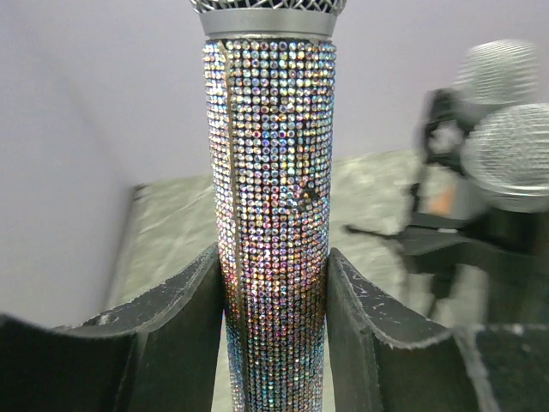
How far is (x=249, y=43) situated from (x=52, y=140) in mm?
600

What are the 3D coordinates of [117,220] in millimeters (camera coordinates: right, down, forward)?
(-303, 28, 736)

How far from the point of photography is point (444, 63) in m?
0.612

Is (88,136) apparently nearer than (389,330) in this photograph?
No

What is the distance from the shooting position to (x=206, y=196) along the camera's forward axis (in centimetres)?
73.8

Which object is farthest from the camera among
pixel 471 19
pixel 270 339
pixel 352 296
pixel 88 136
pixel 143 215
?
pixel 143 215

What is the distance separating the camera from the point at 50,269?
53.3 centimetres

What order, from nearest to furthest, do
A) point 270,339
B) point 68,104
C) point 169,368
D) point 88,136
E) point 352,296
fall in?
point 169,368, point 352,296, point 270,339, point 68,104, point 88,136

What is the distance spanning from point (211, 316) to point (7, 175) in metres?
0.506

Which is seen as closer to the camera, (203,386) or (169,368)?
(169,368)

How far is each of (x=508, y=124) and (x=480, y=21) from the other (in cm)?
51.6

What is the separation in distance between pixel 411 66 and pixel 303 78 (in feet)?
1.994

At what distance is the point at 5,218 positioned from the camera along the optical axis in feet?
1.555

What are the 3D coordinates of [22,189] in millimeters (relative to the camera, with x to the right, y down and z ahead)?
(-335, -22, 508)

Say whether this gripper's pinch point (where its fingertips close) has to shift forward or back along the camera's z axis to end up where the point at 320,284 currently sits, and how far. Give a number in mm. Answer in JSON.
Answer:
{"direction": "back", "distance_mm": 33}

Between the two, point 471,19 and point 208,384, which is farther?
point 471,19

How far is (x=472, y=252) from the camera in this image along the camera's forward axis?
21.8 centimetres

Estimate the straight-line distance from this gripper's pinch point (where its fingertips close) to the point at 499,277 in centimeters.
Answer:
15.1

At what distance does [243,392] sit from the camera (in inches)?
5.07

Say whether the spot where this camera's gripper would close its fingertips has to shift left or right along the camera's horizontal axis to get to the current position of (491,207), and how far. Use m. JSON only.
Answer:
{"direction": "right", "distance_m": 0.119}

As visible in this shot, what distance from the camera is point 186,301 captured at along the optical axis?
0.287ft

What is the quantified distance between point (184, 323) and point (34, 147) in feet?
1.880

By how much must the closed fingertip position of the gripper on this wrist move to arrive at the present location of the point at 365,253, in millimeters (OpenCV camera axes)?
(147, 59, 446)

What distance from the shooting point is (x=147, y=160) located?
0.763 metres

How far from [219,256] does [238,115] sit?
46mm

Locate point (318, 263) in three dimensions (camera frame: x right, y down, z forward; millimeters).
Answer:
(14, 18, 114)

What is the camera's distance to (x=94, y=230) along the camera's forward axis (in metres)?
0.654
